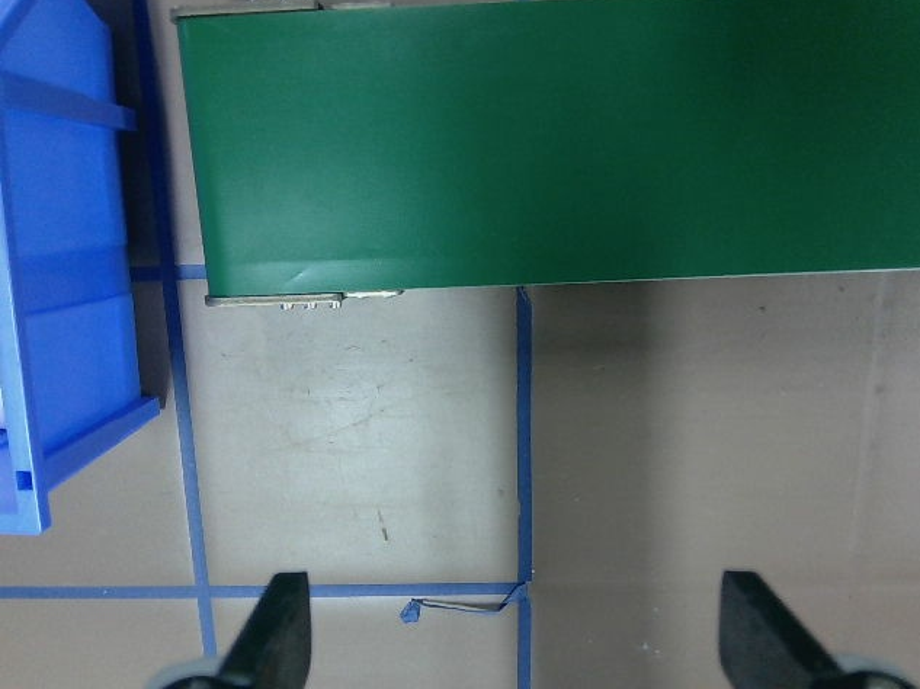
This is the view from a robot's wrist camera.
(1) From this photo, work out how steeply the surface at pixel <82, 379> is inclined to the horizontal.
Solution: 89 degrees
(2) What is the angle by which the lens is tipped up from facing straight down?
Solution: 12 degrees
